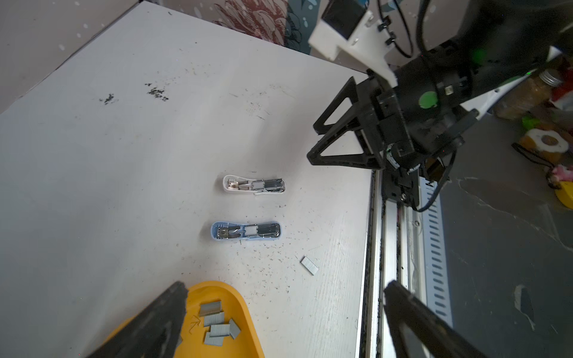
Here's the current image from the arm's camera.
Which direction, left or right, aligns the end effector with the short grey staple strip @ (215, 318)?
Left.
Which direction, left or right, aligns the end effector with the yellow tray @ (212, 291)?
Left.
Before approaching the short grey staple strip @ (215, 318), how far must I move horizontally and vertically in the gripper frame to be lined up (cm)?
Left 9.2 cm; down 20.0 cm.
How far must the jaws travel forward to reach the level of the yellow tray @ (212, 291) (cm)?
11.0 cm.
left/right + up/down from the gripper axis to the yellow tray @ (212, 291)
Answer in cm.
Left 9.3 cm; down 15.6 cm.
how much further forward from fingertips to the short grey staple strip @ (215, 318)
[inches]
4.1 in.
